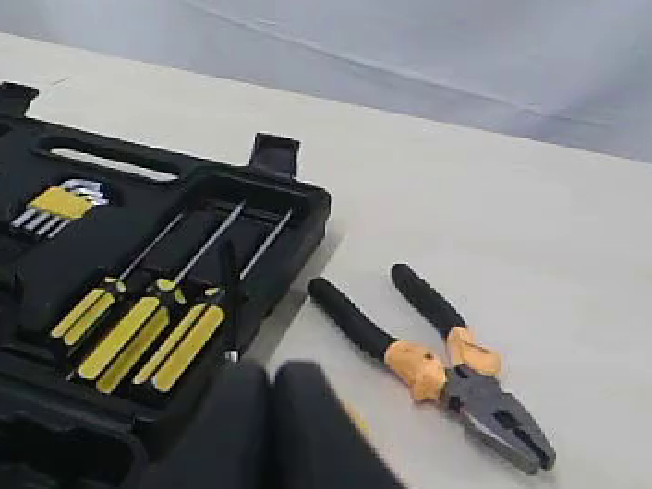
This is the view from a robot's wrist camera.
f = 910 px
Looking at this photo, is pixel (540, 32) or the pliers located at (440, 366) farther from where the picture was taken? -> pixel (540, 32)
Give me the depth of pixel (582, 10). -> 103.4 cm
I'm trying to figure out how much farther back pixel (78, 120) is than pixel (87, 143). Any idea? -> 8.9 cm
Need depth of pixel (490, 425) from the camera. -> 38.8 cm
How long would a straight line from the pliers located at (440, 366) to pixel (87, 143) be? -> 26.2 cm
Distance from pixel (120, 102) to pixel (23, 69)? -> 10.0 cm
